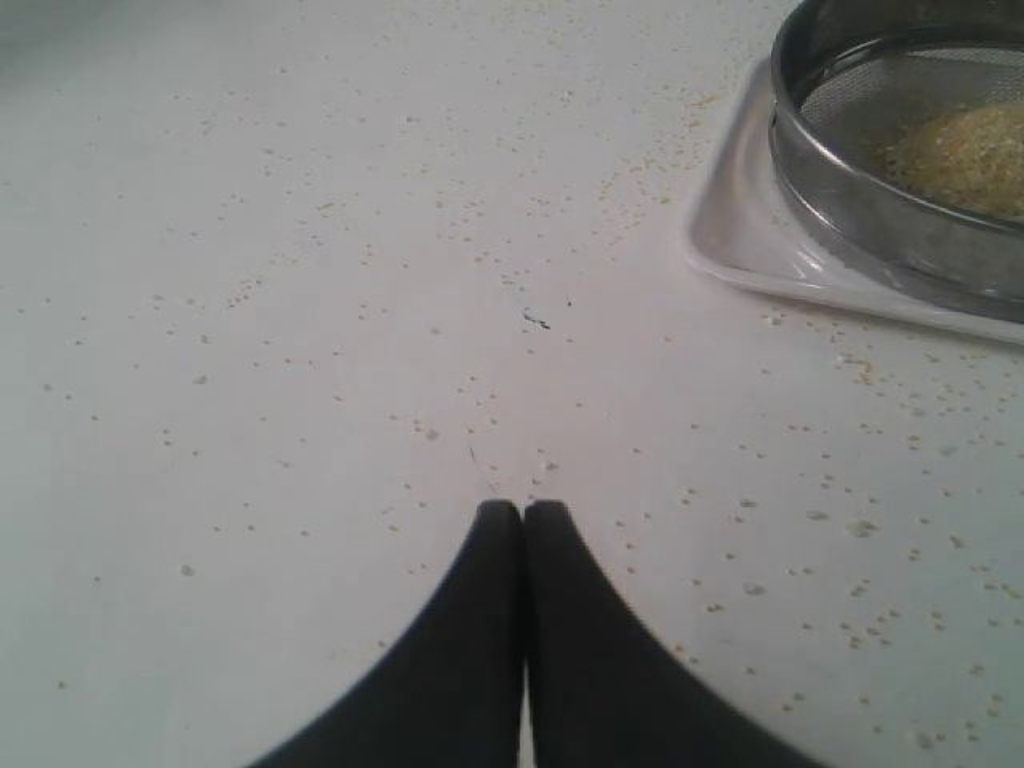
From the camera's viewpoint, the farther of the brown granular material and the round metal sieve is the round metal sieve.
